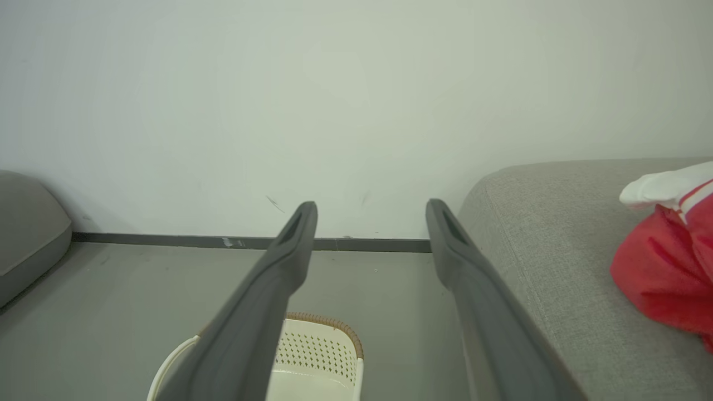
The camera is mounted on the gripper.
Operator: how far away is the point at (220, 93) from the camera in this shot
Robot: Somewhere near 56.5 cm.
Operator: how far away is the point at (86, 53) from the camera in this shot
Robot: Somewhere near 54.8 cm.
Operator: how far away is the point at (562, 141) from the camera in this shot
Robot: Somewhere near 53.1 cm.
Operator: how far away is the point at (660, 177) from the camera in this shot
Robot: Somewhere near 20.8 cm.
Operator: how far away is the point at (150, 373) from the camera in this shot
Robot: Somewhere near 58.9 cm.
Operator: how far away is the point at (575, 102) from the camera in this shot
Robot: Somewhere near 48.3 cm.
